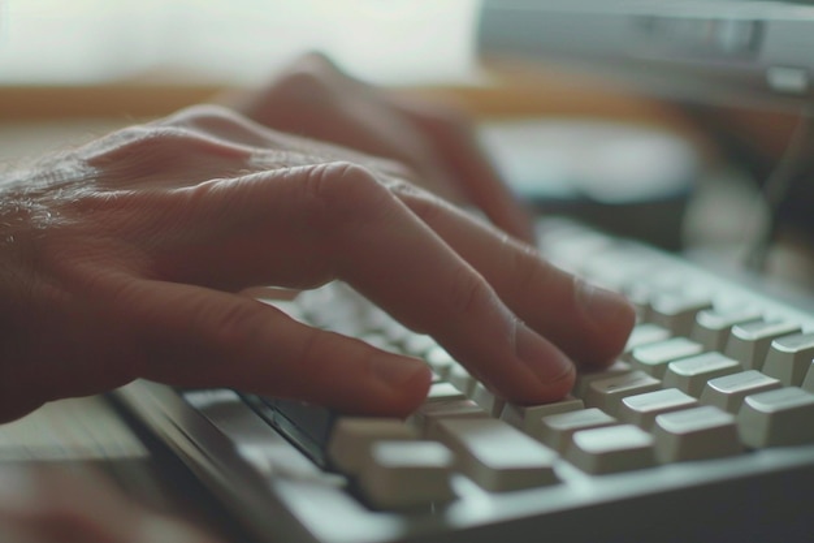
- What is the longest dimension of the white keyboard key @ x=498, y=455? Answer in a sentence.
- In the real world, the longest dimension of the white keyboard key @ x=498, y=455 is about 2.5 cm.
